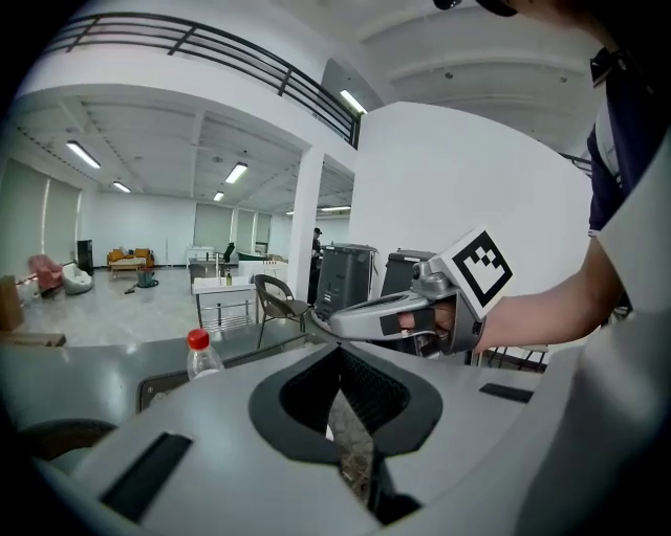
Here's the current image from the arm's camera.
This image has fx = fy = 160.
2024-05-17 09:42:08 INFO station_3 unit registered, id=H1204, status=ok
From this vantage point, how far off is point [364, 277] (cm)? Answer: 170 cm
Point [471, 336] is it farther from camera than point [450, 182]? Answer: No
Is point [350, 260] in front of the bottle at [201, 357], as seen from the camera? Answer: No
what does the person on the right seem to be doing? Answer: operating a hand-held gripper device
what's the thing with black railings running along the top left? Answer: an upper-level balcony
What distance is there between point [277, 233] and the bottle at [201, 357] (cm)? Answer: 561 cm
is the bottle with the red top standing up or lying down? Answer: it's standing upright.
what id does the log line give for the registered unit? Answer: the id in the log is H1204.
